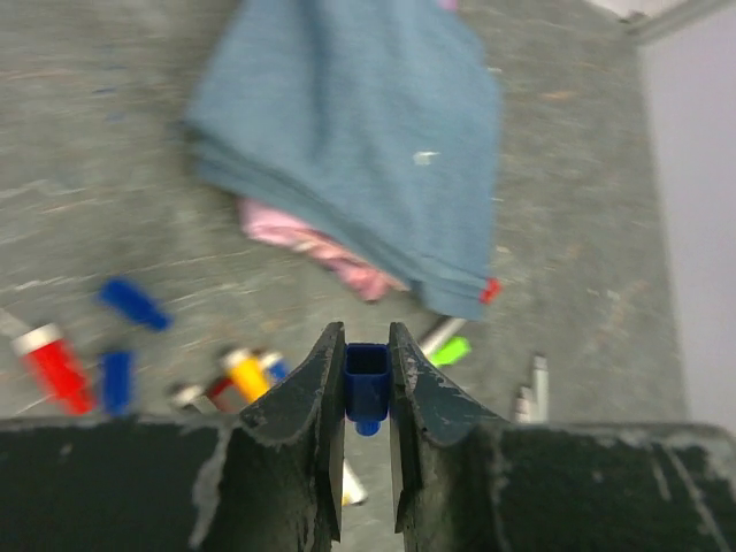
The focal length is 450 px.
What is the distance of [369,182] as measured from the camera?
0.265 metres

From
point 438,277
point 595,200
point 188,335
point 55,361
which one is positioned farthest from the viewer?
point 595,200

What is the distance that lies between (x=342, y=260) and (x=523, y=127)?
276 millimetres

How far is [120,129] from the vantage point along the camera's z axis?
0.222 metres

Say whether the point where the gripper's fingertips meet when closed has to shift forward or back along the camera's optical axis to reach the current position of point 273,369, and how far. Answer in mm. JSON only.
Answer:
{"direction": "forward", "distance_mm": 94}

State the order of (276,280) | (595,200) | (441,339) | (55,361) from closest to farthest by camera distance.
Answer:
(55,361)
(276,280)
(441,339)
(595,200)

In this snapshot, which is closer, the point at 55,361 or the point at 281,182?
the point at 55,361

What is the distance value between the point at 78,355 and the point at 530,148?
417 millimetres

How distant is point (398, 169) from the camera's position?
275mm

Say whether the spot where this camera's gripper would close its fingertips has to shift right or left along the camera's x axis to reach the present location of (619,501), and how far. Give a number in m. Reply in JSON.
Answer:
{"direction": "right", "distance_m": 0.020}

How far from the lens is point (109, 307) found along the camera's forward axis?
0.210 metres

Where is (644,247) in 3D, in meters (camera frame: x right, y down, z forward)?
(0.359, -0.037, 0.593)

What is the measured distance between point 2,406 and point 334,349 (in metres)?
0.161

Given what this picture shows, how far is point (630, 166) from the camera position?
600mm

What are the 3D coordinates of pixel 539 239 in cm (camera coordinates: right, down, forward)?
(16.2, -3.5, 43.9)

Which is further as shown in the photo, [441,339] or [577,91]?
[577,91]

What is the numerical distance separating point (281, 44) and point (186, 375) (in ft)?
0.601

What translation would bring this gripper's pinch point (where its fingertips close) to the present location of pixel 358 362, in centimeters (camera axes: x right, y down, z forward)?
(-0.3, 0.7, -1.4)

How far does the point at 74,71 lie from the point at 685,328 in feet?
2.511

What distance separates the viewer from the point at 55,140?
205mm

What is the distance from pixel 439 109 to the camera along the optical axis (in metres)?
0.293

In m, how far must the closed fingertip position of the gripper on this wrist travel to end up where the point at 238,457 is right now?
0.113

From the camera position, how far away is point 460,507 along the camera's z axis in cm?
4.4

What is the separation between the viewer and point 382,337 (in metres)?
0.306

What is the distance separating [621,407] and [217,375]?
457mm

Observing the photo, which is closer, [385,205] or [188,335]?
[188,335]

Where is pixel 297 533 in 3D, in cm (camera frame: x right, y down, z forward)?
(-1.1, 3.5, 6.0)
